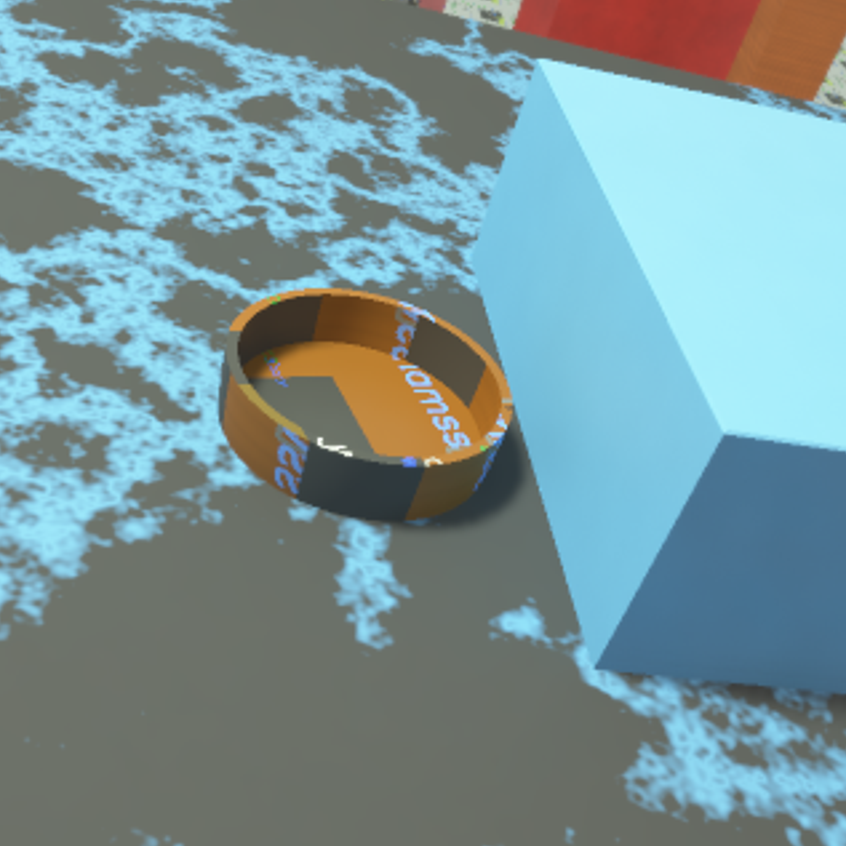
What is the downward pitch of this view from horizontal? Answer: Around 35 degrees
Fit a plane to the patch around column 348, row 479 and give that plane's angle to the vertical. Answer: Around 2 degrees
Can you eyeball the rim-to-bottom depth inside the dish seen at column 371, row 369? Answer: Around 0.5 inches
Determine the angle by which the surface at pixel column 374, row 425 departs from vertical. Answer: Around 90 degrees
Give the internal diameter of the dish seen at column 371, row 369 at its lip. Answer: Around 2.2 inches
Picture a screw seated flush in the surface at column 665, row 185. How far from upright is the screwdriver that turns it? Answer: Around 0 degrees
